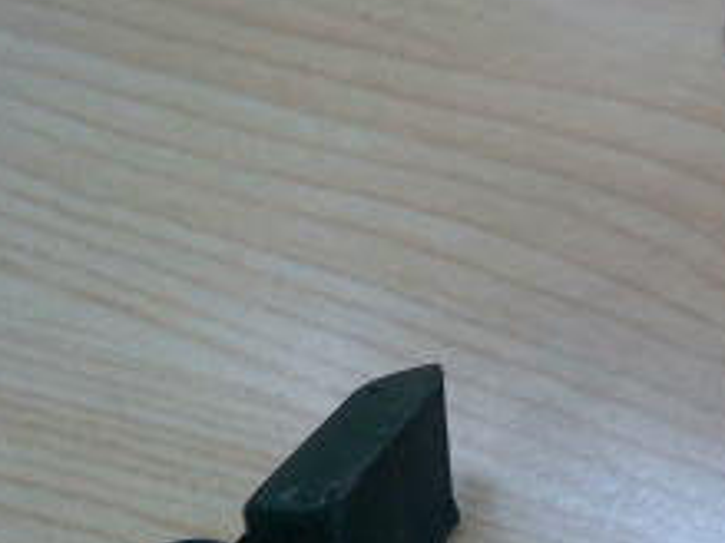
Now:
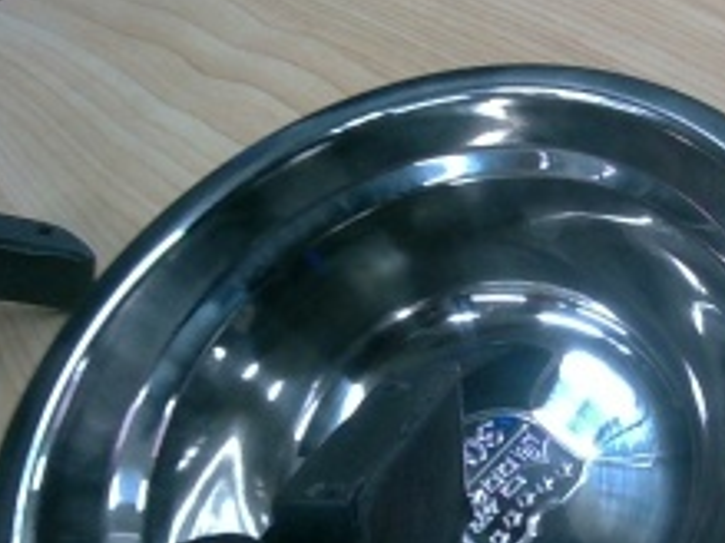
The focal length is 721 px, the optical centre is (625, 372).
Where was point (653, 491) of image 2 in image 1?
out of view
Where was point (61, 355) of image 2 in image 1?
out of view
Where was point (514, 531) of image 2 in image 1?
out of view
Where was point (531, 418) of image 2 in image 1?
out of view
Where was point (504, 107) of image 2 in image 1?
out of view
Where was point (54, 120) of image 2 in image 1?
out of view
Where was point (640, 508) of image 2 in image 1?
out of view
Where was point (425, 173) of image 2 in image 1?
out of view
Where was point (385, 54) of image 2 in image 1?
out of view
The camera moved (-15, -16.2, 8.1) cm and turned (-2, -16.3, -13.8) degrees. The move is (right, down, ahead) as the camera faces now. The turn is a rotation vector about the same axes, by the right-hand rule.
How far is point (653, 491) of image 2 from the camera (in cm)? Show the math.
Same point in image 1: out of view, so can't triangulate
Depth ≈ 13.7 cm
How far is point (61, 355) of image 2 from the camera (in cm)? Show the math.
Same point in image 1: out of view, so can't triangulate
Depth ≈ 12.0 cm
